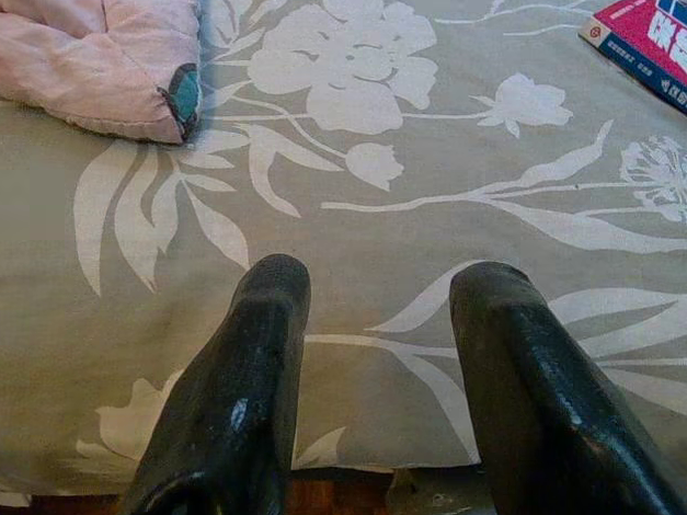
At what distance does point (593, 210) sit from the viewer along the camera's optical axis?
0.22 meters

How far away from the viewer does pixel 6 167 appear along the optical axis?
0.21 meters

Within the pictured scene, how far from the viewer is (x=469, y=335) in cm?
9.1

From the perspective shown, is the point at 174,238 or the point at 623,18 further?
the point at 623,18

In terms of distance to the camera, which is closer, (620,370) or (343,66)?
(620,370)

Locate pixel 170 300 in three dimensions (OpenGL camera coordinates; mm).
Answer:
(-76, -19, -195)

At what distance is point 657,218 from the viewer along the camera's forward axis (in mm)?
221

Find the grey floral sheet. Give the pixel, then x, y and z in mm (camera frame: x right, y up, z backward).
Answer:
[356,192], at (7, 32, -219)

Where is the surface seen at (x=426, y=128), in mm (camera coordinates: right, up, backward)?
(45, 69, -238)

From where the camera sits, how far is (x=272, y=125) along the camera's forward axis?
9.15 inches

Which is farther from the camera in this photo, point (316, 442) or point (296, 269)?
point (316, 442)

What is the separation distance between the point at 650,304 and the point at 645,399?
0.04 metres

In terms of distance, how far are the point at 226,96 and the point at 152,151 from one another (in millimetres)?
50

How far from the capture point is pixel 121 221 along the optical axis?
20.3cm

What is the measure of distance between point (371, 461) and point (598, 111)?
0.748ft

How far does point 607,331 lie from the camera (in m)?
0.20

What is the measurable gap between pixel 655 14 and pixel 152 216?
0.32 metres

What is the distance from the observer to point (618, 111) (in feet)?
0.82
